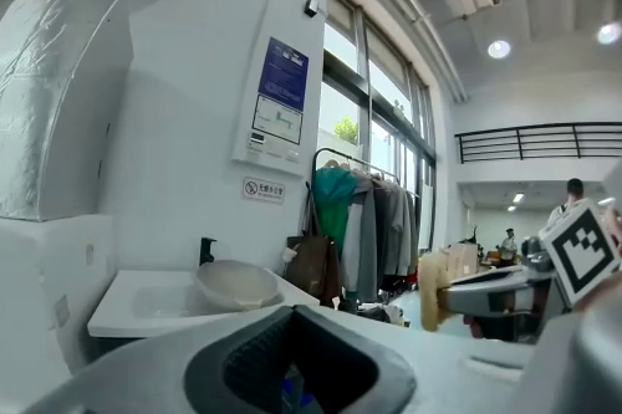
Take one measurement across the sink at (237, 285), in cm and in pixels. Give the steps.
Real size ~ 29.9 cm
Edge pixels: (195, 285), (278, 285)
Apparent size = 278 - 195 = 83 px
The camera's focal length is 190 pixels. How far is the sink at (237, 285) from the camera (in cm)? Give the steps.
Depth = focal length * real size / apparent size = 190 * 29.9 / 83 = 68.4 cm
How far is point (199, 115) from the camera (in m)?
0.775
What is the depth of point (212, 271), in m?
0.715
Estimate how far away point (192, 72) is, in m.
0.724
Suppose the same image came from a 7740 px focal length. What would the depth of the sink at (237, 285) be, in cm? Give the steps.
Depth = focal length * real size / apparent size = 7740 * 29.9 / 83 = 2788.3 cm
